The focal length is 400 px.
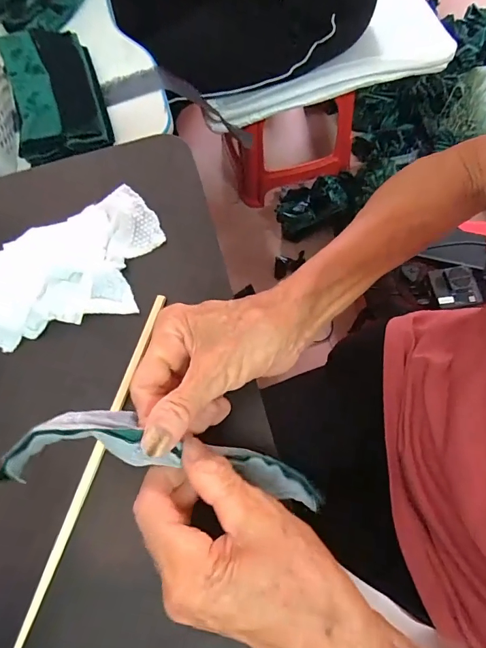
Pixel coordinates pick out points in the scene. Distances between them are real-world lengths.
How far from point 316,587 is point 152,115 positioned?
0.516 m

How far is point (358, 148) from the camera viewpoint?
3.729 ft

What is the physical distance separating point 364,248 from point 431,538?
273 millimetres

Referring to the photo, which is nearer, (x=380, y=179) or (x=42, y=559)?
(x=42, y=559)

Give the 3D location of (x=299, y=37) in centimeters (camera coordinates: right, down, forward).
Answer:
(10.4, -52.7, 66.0)

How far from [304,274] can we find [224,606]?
0.574 ft

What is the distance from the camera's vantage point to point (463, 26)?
1.103m

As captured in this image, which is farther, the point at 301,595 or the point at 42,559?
the point at 42,559

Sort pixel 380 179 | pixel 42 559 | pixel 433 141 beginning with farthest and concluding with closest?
pixel 433 141 → pixel 380 179 → pixel 42 559

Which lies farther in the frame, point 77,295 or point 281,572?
point 77,295

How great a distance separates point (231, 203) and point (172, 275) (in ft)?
3.194

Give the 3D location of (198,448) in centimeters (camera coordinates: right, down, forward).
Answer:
(-2.3, 6.7, 23.6)

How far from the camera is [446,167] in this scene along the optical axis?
30.6 centimetres

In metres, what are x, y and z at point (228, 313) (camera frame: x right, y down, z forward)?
(-0.007, -0.009, 0.234)

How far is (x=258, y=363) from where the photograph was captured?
0.227 metres

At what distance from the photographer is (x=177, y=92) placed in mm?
519

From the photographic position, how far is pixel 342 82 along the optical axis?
715 millimetres

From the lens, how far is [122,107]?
0.496 m

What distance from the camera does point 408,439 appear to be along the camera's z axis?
0.401 m

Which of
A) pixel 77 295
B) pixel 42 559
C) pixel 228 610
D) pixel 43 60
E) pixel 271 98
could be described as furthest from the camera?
pixel 271 98

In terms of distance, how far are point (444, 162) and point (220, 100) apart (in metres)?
0.550

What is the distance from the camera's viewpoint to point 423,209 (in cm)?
28.9

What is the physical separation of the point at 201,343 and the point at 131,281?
0.126m
